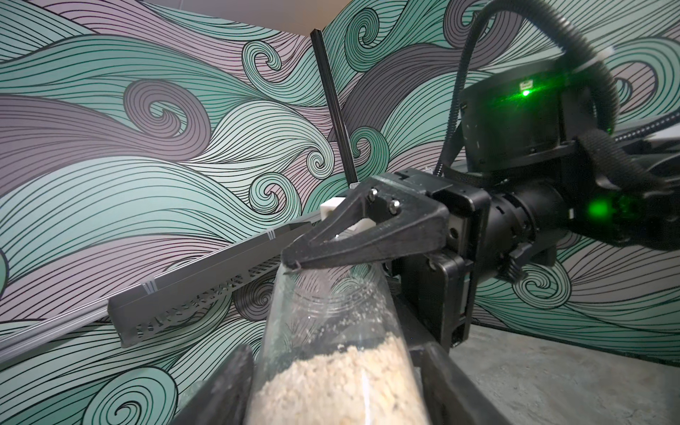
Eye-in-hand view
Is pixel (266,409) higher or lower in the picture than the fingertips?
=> lower
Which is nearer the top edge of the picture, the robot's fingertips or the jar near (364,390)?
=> the robot's fingertips
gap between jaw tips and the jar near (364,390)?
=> 2.5 cm
